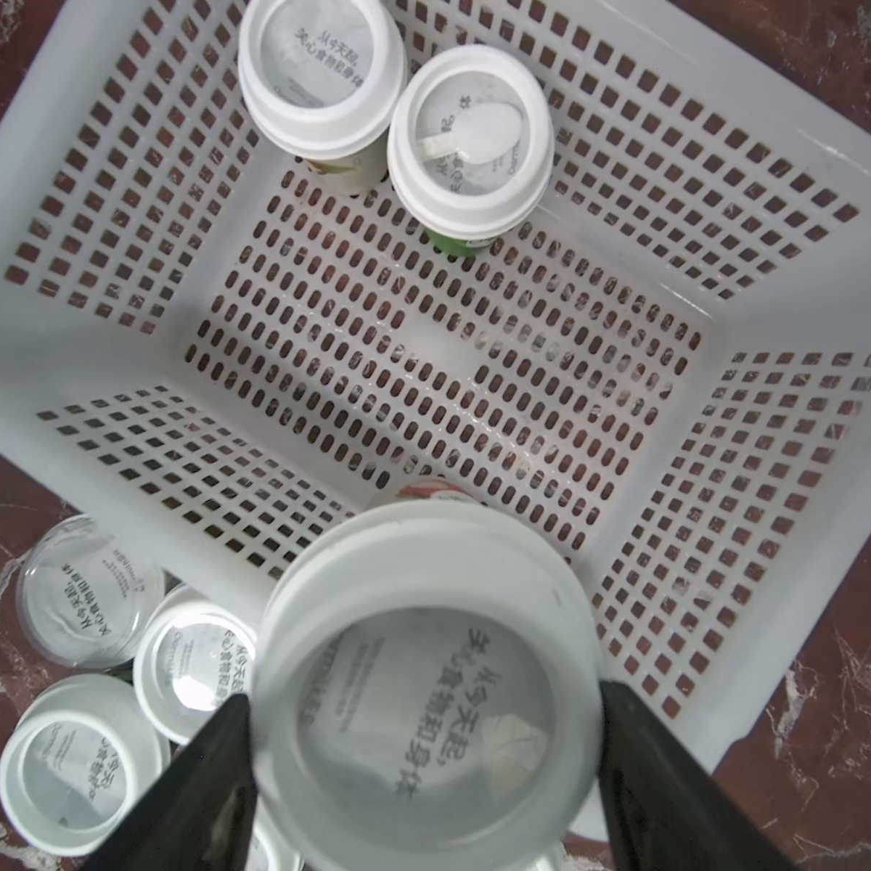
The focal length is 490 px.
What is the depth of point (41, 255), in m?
0.209
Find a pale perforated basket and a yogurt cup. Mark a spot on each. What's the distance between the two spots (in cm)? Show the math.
Pale perforated basket: pixel (214, 342), depth ~ 29.0 cm
Yogurt cup: pixel (321, 59), depth ~ 21.0 cm
Difference across the image ~ 12.9 cm
Depth difference = 29.0 - 21.0 = 8.0 cm
Total distance = sqrt(difference across the image**2 + depth difference**2) = sqrt(12.9**2 + 8.0**2) = 15.2 cm
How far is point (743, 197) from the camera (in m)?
0.214
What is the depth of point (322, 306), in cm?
28.6
